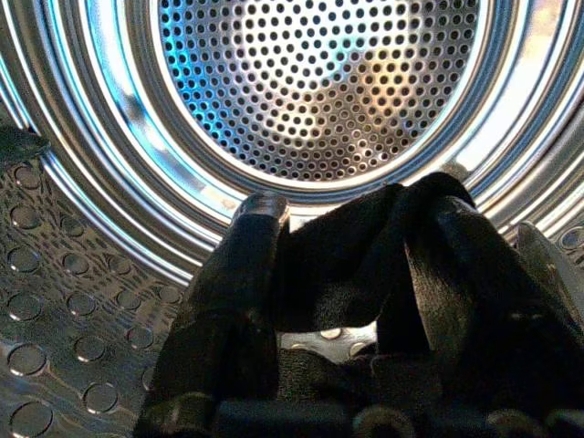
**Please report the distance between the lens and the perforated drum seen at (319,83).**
around 16.4 inches

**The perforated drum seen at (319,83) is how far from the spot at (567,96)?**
around 9.4 inches

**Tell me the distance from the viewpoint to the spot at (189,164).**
around 17.5 inches

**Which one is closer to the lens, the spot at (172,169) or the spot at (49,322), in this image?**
the spot at (49,322)

